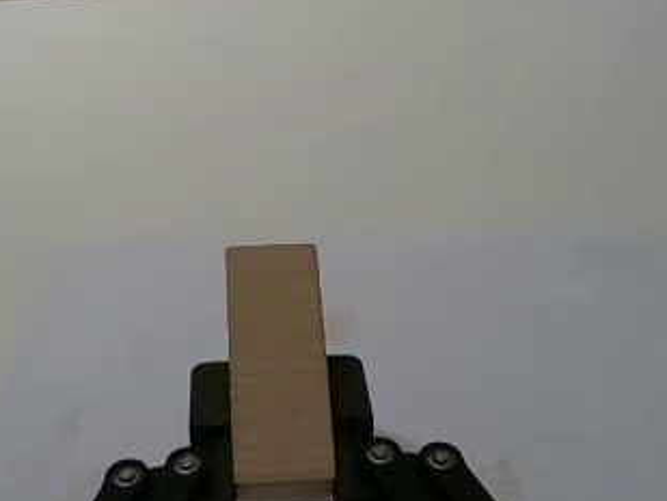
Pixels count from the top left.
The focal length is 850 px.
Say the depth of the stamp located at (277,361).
about 16.3cm
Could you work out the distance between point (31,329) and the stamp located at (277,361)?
about 17.0cm
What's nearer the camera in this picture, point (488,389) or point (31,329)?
point (488,389)
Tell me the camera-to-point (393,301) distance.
about 28.2cm
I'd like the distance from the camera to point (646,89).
about 32.2cm
